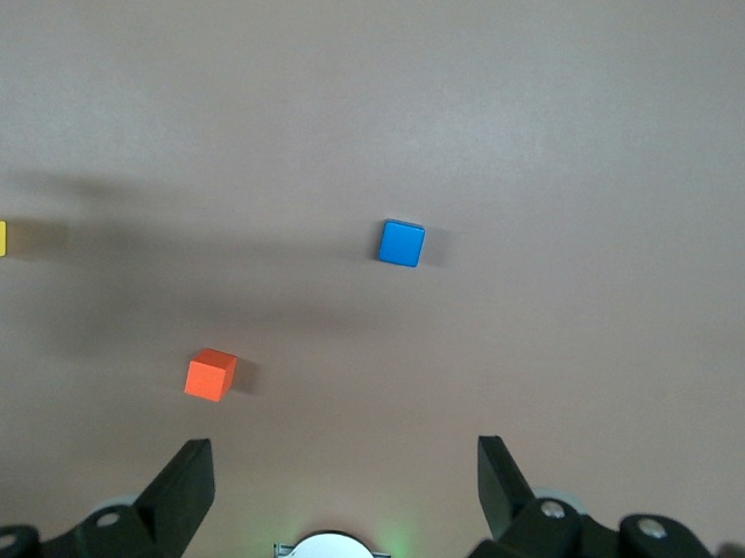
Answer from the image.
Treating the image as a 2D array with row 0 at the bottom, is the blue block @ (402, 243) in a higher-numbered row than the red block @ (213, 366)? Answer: Yes
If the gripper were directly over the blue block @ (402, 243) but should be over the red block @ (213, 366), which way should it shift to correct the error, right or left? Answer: Left
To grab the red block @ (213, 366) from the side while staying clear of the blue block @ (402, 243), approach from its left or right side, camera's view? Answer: Left
